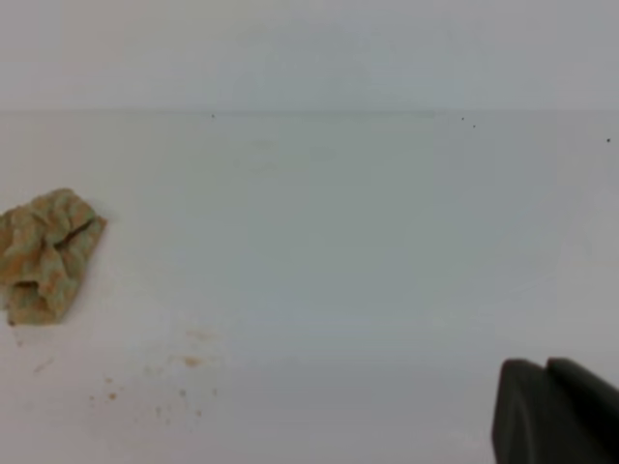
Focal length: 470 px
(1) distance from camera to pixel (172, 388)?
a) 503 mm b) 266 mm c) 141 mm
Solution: b)
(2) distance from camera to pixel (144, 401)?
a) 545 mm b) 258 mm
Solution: b)
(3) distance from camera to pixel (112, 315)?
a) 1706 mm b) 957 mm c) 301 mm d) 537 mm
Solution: c)
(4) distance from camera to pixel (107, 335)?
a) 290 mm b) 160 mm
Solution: a)
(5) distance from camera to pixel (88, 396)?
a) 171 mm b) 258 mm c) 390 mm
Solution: b)
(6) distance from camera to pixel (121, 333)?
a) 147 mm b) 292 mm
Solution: b)
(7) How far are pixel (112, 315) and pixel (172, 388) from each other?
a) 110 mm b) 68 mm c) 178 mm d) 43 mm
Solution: b)
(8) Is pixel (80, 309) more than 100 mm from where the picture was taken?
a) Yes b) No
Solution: a)
